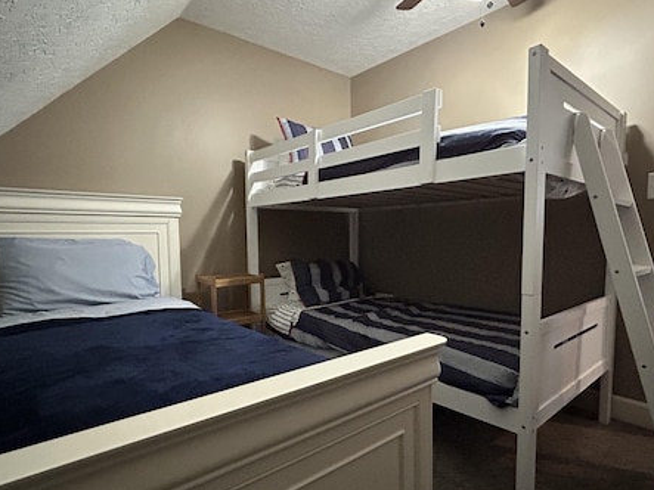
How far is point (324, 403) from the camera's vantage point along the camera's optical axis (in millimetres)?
647

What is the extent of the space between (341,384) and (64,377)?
2.33 feet

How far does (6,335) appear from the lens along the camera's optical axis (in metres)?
1.37

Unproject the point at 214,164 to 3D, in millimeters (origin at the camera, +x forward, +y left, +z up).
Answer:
(2609, 723, 517)

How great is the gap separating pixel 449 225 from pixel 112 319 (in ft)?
6.34

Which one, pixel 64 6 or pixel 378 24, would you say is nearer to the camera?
pixel 64 6

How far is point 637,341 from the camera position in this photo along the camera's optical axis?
115 centimetres

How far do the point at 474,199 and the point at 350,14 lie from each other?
135 cm

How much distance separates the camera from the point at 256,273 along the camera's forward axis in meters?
2.60

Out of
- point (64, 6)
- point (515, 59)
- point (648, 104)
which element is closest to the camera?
point (64, 6)

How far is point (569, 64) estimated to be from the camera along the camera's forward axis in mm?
1988

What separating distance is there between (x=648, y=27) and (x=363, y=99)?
73.2 inches

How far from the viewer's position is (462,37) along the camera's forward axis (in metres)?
2.48

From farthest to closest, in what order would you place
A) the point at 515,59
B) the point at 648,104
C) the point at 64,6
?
the point at 515,59 > the point at 648,104 > the point at 64,6

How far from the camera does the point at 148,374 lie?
0.94 m

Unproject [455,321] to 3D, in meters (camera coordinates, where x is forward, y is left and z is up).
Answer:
(1.91, -0.67, -0.39)

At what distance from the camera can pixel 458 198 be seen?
2242 millimetres

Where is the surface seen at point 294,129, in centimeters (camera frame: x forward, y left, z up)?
(256, 20, 74)

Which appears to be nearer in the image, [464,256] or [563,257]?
[563,257]

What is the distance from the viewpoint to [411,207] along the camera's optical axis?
2699 mm

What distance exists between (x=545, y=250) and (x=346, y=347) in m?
1.22

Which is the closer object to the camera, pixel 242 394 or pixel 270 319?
pixel 242 394

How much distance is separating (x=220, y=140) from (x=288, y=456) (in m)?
2.35
